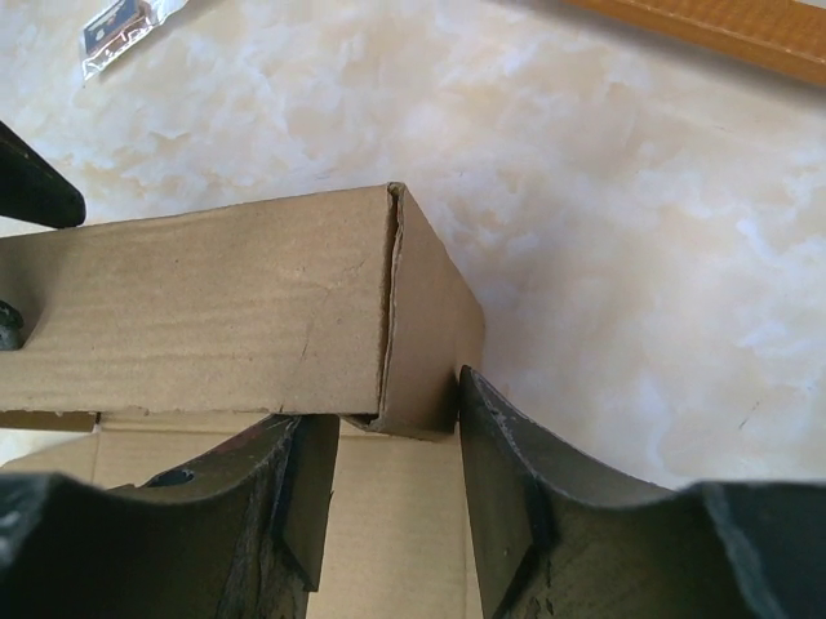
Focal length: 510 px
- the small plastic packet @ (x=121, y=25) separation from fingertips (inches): 10.9
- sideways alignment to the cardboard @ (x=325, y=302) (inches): left by 0.6
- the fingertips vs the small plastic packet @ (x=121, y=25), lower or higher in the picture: lower
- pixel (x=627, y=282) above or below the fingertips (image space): above
